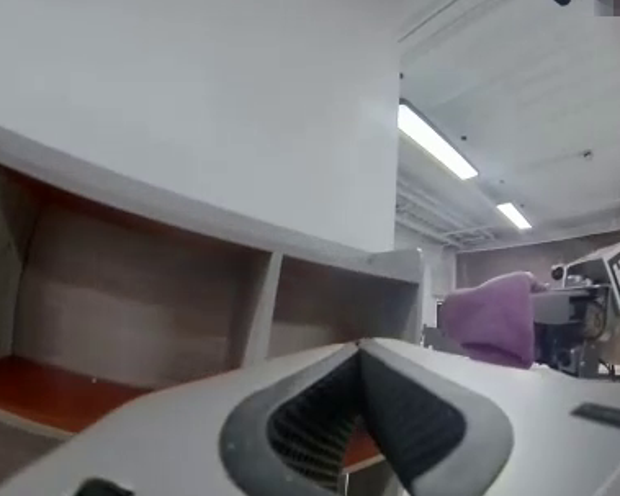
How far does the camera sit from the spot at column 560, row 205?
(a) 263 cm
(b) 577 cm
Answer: a
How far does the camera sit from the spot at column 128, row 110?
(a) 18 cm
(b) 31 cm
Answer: b
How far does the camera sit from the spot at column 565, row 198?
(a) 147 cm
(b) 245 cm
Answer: b
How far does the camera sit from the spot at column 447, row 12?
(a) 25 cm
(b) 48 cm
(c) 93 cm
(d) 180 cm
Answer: c
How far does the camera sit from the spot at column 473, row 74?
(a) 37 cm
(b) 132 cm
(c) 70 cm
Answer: b
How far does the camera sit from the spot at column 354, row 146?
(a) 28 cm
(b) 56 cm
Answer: b
